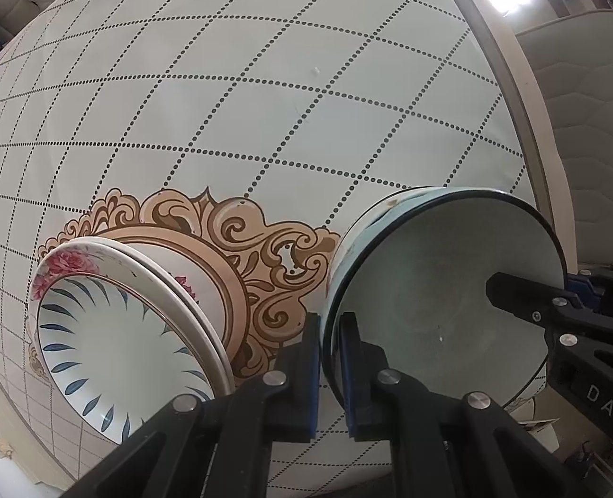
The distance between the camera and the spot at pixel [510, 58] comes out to 17 cm.
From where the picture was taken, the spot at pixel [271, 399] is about 7 cm away.
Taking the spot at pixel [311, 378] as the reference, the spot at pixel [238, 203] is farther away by 12 cm.
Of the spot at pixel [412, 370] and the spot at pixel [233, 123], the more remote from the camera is the spot at pixel [233, 123].
